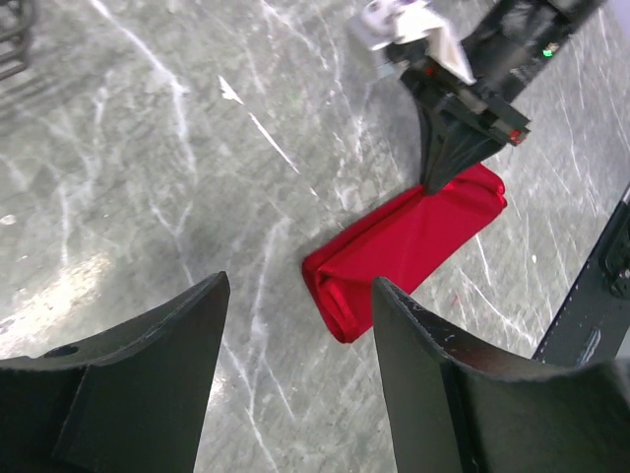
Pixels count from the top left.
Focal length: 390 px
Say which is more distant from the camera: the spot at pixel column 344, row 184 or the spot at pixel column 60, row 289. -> The spot at pixel column 344, row 184.
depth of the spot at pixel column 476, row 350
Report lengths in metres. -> 0.079 m.
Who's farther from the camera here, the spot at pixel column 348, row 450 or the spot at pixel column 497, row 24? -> The spot at pixel column 348, row 450.
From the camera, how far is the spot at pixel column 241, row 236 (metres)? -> 0.303 m.
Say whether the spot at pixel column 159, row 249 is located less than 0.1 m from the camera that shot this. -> No.
